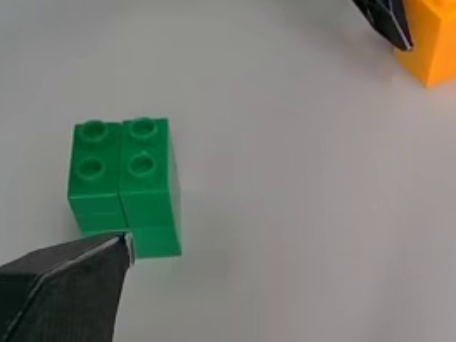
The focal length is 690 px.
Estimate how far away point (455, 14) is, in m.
0.266
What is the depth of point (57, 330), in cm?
7.4
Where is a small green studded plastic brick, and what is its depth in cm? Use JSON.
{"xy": [151, 180], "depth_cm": 20.7}
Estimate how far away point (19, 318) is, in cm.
6.6
